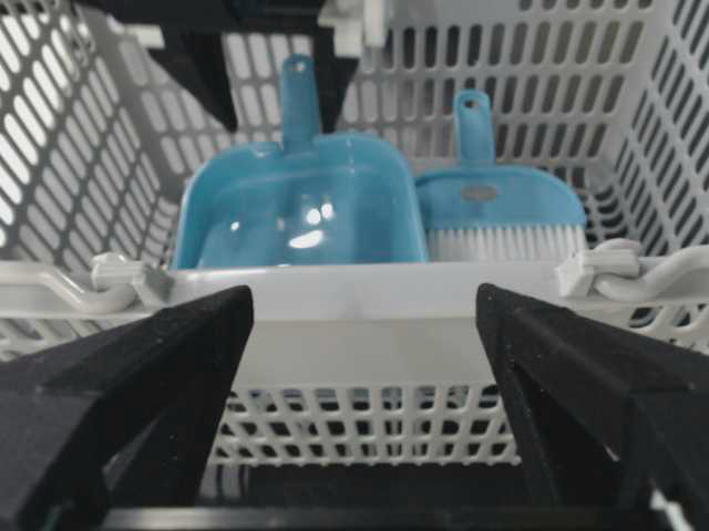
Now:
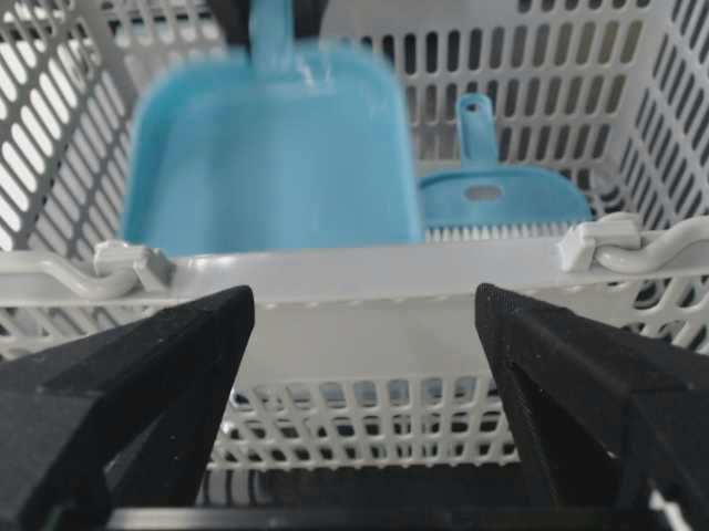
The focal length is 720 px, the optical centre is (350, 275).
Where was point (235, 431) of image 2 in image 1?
[225, 428]
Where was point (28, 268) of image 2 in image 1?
[25, 279]
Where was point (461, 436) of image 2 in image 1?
[451, 438]
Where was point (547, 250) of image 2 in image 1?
[546, 274]
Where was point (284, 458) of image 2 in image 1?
[275, 455]
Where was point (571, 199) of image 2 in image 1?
[565, 201]
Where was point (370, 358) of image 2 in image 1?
[365, 367]
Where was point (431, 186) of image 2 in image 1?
[428, 184]
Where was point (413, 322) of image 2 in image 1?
[410, 336]
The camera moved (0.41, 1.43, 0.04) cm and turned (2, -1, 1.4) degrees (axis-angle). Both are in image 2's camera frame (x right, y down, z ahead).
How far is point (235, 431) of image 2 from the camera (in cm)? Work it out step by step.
In image 1: (225, 428)
Lens distortion: small
With the camera's turn undone = (225, 428) rotated by (-2, 1, -1.4) degrees = (241, 457)
Parallax in y = 457 - 431 = 26 px
Pixels from centre = 457 - 275 = 182 px
Depth = (focal length * move down - pixels from centre * move ahead) / parallax = (720 * 1.43 - 182 * 0.04) / 26 = (1029.6 - 7.28) / 26 = 1022.32 / 26 = 39.3 cm
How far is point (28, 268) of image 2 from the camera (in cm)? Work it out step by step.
In image 1: (25, 279)
Lens distortion: small
With the camera's turn undone = (25, 279) rotated by (-2, 1, -1.4) degrees = (40, 312)
Parallax in y = 312 - 268 = 44 px
Pixels from centre = 312 - 275 = 37 px
Depth = (focal length * move down - pixels from centre * move ahead) / parallax = (720 * 1.43 - 37 * 0.04) / 44 = (1029.6 - 1.48) / 44 = 1028.12 / 44 = 23.4 cm
